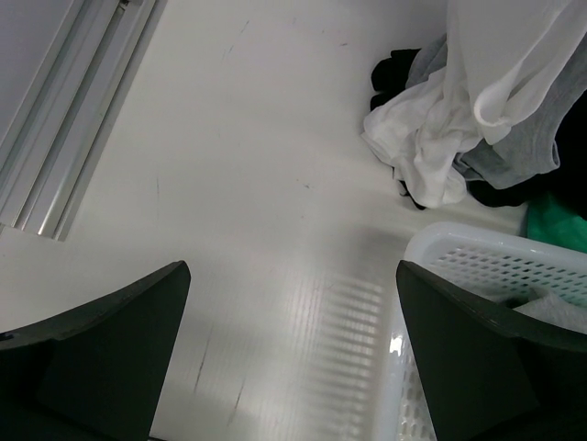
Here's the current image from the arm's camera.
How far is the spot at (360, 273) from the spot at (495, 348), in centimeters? Roughly 29.6 centimeters.
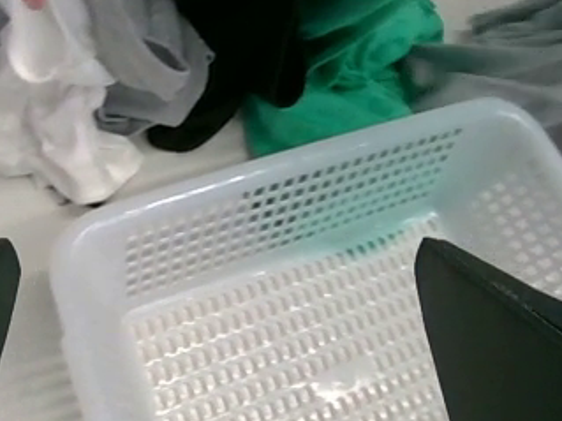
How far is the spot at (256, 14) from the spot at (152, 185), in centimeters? Roughly 15.1 centimeters.
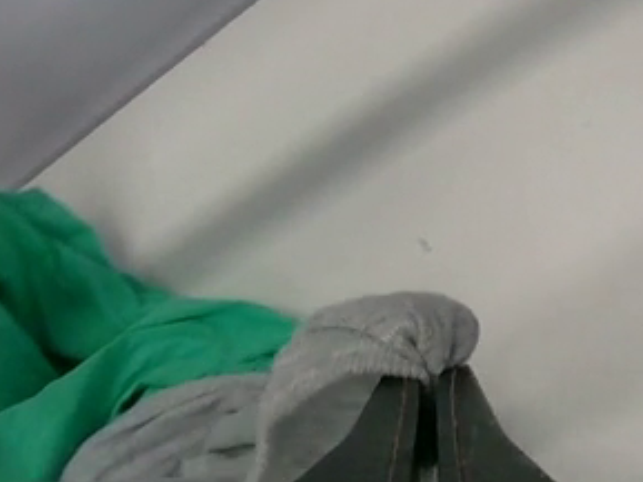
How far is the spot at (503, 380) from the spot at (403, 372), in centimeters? Roughly 33.8 centimeters.
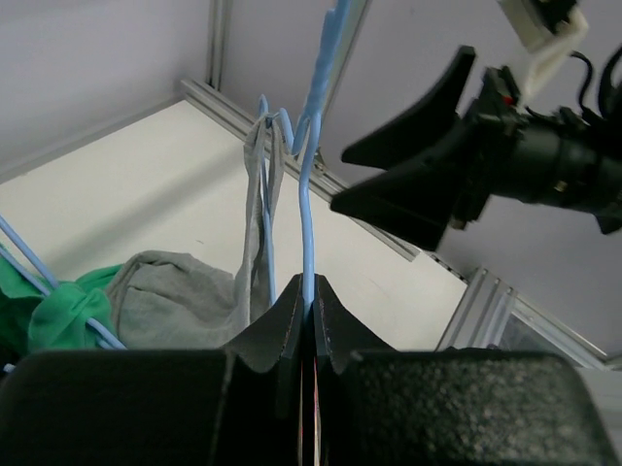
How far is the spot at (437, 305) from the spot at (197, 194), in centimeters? Roughly 47.7 centimeters.
